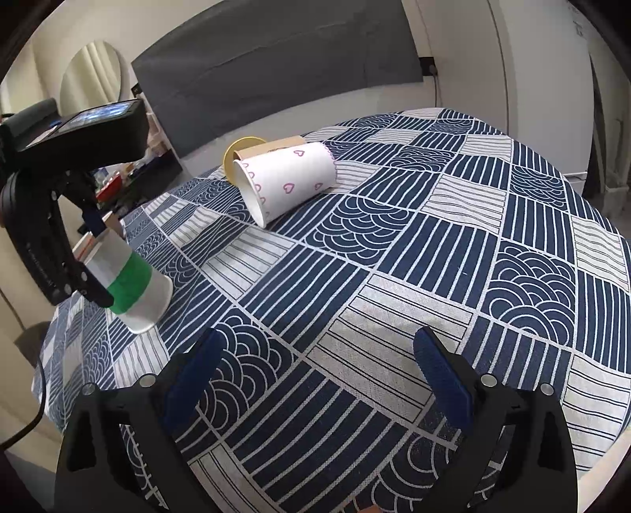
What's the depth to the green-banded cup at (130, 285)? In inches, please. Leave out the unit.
6.8

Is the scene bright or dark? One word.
Bright

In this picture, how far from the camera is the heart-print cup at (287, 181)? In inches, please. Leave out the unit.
8.2

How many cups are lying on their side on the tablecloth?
Just one

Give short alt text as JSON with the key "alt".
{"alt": "Wide-angle view of a table with a blue and white patterned cloth, a paper cup on its side, and a gripper holding another cup"}

